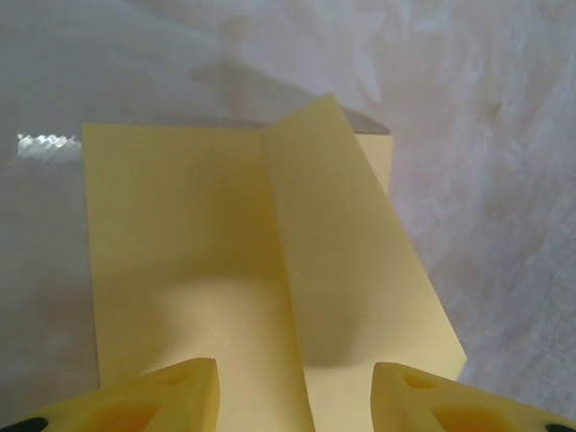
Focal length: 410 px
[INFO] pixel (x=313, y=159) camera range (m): 0.11
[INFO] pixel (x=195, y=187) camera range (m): 0.09
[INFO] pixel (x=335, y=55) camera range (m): 0.11
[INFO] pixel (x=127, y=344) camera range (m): 0.09
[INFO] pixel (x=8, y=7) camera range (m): 0.07
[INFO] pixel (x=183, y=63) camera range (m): 0.09
